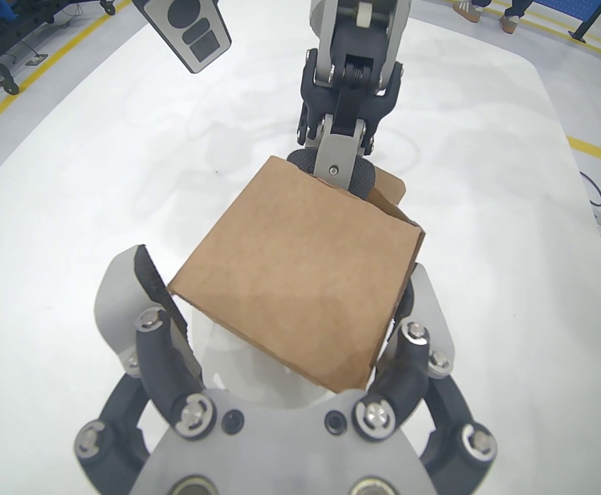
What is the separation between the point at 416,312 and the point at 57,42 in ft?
8.509

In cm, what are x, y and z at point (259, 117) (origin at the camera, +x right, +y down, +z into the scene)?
(-4.3, -13.5, 24.8)

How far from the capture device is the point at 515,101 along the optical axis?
32.4 cm

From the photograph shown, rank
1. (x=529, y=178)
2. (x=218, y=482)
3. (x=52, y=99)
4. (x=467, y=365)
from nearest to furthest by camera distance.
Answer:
(x=218, y=482) < (x=467, y=365) < (x=529, y=178) < (x=52, y=99)

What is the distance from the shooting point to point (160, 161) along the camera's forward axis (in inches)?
8.30

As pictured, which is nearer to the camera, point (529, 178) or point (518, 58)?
point (529, 178)

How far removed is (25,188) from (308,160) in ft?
0.821

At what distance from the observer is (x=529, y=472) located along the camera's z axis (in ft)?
0.451

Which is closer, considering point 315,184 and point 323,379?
point 323,379

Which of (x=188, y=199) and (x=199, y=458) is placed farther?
(x=188, y=199)

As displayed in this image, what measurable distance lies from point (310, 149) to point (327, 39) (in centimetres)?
5.5

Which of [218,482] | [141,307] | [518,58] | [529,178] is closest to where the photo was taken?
[218,482]

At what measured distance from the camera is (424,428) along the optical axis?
14.5 centimetres

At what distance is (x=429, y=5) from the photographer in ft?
6.145

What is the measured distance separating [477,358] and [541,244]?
139 millimetres

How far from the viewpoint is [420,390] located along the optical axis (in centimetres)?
6.9

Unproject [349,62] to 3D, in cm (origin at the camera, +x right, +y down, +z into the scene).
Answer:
(2.3, -8.6, 11.1)

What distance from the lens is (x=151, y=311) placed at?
0.080 metres

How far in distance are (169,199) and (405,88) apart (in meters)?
0.308

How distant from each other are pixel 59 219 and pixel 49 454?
16.5cm

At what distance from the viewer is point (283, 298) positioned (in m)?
0.088

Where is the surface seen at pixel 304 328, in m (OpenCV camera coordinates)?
(0.001, 0.029, 0.086)

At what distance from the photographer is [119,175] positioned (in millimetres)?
200
